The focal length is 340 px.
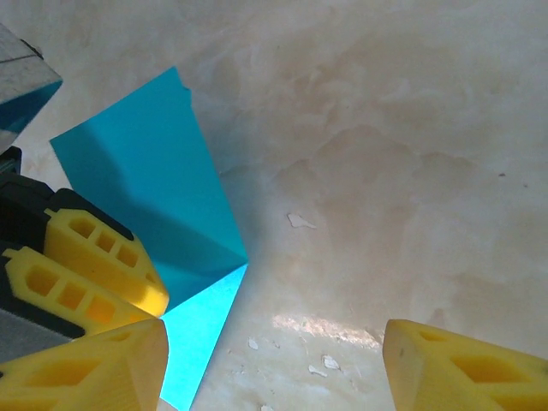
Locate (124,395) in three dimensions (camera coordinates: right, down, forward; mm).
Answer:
(-31, 39, 69)

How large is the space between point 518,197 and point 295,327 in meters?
0.116

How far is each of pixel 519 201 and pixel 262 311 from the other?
0.130 meters

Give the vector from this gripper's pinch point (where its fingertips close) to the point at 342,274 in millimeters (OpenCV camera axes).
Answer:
(32, -4, 66)

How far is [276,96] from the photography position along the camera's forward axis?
17.1cm

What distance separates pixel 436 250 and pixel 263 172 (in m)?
0.091

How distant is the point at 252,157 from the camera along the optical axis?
18.2 centimetres

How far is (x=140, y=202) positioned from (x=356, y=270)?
0.372 ft

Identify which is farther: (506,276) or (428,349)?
(506,276)

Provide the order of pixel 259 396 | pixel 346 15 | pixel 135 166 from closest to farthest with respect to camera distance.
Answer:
pixel 346 15 → pixel 135 166 → pixel 259 396

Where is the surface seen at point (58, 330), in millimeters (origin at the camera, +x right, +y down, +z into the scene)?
(-71, 40, 110)

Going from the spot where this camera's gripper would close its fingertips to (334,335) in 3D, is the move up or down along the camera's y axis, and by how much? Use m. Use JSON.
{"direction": "down", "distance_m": 0.026}

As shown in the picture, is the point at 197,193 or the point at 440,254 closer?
the point at 440,254

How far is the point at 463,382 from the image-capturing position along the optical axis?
60 millimetres

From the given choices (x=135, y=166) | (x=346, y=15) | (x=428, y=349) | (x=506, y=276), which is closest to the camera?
(x=428, y=349)

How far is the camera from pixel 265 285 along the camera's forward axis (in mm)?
184

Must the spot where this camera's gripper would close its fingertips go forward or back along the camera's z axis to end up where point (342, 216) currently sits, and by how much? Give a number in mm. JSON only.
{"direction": "forward", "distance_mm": 64}

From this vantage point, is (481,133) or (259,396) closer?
(481,133)

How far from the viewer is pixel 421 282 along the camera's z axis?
0.462 ft

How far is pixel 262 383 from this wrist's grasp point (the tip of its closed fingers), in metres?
0.117

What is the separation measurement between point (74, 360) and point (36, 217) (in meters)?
0.089

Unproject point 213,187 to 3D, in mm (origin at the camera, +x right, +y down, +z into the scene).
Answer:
(-30, -11, 169)

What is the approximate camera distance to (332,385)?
167 millimetres

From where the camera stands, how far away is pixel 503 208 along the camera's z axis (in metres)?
0.123

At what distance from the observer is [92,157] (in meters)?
0.177

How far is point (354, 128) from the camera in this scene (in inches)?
5.95

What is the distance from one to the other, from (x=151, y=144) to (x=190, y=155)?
0.84 inches
